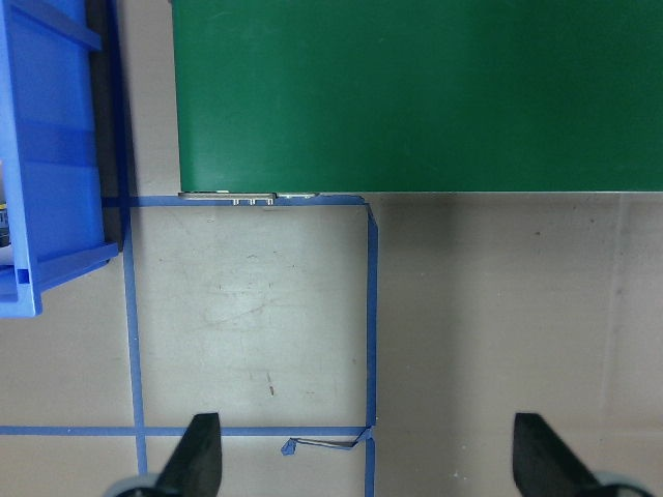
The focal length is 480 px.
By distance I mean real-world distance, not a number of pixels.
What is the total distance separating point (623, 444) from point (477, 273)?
0.245 metres

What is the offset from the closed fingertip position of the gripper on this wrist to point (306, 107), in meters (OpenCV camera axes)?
(-0.035, -0.172, 0.224)

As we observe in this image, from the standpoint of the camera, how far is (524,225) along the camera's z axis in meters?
0.467

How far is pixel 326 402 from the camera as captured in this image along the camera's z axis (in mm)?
495

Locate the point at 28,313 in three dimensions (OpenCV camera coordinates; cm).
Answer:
(-21.5, 4.4, 33.8)

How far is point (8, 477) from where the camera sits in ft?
1.668

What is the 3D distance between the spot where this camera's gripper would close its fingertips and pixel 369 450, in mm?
376

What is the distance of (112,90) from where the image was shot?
17.62 inches

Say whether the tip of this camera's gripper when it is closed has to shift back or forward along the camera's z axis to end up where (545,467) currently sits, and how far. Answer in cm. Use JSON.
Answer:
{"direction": "back", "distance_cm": 3.7}

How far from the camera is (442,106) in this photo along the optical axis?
0.384 metres

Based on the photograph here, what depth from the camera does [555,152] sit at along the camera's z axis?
390 mm

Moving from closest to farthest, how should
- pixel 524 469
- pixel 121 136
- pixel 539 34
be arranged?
pixel 524 469, pixel 539 34, pixel 121 136

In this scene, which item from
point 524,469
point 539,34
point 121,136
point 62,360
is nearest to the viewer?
point 524,469

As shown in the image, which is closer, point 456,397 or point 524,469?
point 524,469

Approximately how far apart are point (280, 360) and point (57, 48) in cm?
33.8

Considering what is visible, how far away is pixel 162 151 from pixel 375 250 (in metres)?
0.225

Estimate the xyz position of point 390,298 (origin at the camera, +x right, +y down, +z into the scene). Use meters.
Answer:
(0.056, 0.048, 0.479)

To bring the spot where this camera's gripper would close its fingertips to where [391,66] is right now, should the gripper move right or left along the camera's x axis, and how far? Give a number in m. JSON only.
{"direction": "right", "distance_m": 0.032}

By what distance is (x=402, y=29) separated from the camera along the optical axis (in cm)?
37.6

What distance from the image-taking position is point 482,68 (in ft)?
1.248

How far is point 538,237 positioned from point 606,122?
124mm

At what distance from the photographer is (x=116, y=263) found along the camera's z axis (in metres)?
0.472

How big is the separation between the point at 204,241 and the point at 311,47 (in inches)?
8.19

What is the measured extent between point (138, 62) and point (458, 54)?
0.942 ft

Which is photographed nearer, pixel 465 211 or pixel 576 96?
pixel 576 96

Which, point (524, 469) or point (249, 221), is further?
point (249, 221)

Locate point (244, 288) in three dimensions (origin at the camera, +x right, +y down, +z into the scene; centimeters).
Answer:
(-8.9, 3.8, 47.7)
